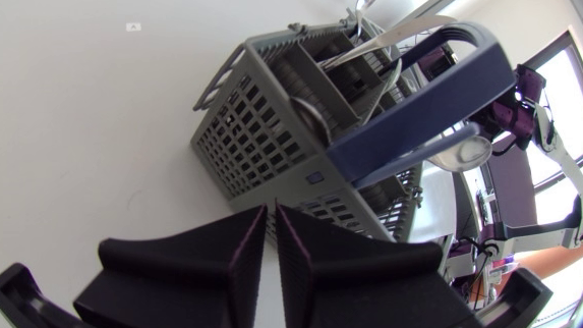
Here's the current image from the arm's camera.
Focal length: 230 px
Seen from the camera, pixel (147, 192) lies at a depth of 6.0 inches.
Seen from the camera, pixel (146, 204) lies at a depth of 5.8 inches.
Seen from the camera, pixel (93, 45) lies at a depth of 5.6 inches.
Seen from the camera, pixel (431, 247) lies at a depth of 1.8 inches.
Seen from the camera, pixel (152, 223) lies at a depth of 5.8 inches.
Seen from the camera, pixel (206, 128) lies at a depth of 6.3 inches.
